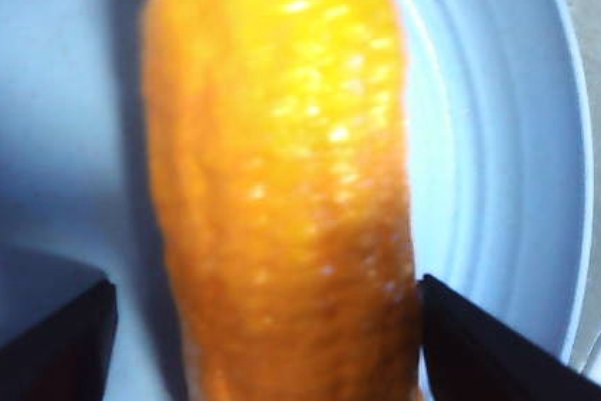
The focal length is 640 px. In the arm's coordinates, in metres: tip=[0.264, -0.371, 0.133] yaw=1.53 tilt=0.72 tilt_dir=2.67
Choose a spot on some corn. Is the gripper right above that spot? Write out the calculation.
Corn: pixel (287, 224)
Going straight down, the gripper lands at: (273, 295)
Gap right in the image ≈ -0.006 m (measured parallel to the ground, though from here the point appears right of the landing spot)
Gap up in the image ≈ 0.011 m
Image right, in the arm's axes = (cos(yaw), sin(yaw)) = (cos(1.53), sin(1.53)) = (0.041, 0.999)
Image up, in the arm's axes = (-sin(yaw), cos(yaw)) = (-0.999, 0.041)
Move = gap right × image right + gap up × image up = -0.006 × (0.041, 0.999) + 0.011 × (-0.999, 0.041) = (-0.011, -0.006) m
Goal = tip + move = (0.264, -0.371) + (-0.011, -0.006) = (0.253, -0.377) m
Length of the move = √((-0.011)² + (-0.006)²) = 0.013 m
Lined up (within 0.02 m)? 0.013 < 0.02, so yes
